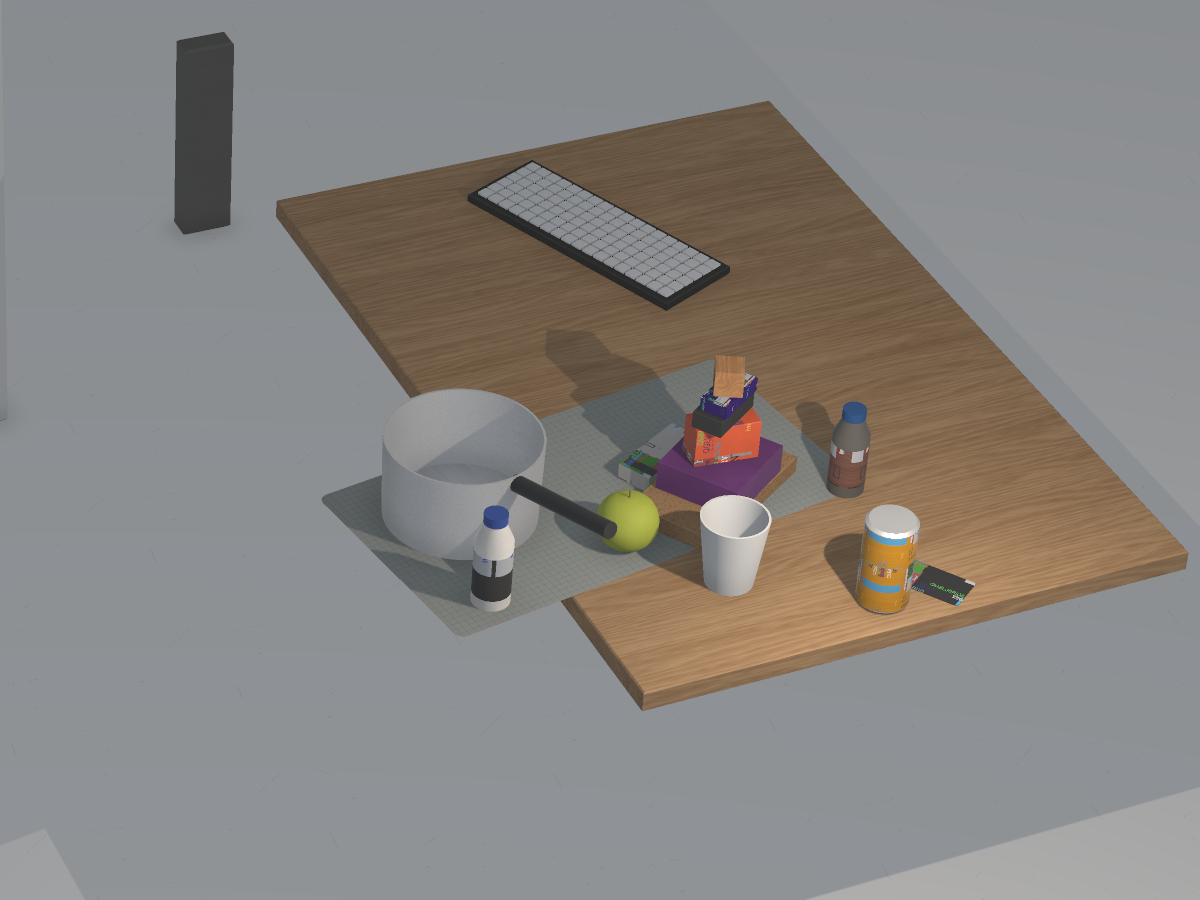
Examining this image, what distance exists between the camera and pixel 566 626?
6360mm

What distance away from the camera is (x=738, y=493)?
5303 mm

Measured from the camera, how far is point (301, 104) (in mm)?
7465

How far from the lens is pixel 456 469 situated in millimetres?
5401

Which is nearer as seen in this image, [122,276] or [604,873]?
[604,873]

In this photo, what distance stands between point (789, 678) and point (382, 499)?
3.818ft

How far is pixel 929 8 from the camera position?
7875 millimetres

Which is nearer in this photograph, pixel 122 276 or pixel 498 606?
pixel 498 606

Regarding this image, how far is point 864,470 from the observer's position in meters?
5.403

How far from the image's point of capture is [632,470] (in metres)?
5.393

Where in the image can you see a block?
(729,376)

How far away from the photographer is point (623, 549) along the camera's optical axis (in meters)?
5.271

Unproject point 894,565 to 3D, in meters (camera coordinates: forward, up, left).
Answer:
(5.185, -0.138, -0.352)

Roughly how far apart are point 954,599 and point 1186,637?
1.259 metres

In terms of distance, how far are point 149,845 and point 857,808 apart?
0.990 metres

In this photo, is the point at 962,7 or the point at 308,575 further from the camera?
the point at 962,7

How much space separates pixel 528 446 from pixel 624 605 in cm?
26.1

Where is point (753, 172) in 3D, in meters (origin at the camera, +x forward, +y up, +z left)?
(6.009, 0.385, -0.213)
